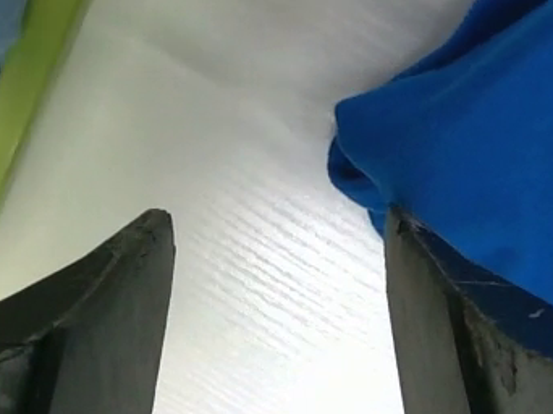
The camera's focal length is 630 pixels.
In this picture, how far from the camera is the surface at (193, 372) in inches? 9.0 inches.
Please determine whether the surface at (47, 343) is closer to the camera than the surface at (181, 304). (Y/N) Y.
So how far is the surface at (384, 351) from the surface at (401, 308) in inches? 3.7 inches.
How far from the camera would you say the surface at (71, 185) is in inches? 8.0 inches.
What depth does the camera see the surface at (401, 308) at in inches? 5.0 inches.
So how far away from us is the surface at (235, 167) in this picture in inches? 7.6 inches.
